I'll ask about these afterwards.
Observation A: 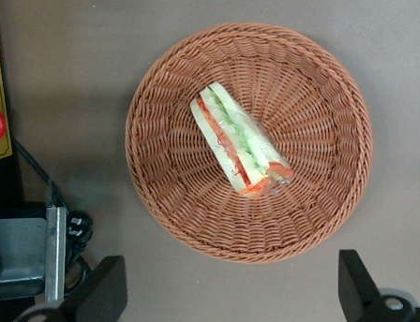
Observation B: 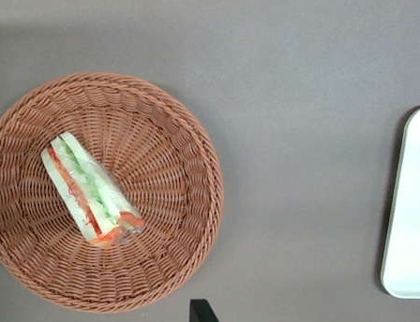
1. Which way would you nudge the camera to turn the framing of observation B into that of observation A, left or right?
Left.
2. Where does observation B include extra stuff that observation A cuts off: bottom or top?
Top.
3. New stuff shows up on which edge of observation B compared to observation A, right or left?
Right.
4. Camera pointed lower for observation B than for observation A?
No.
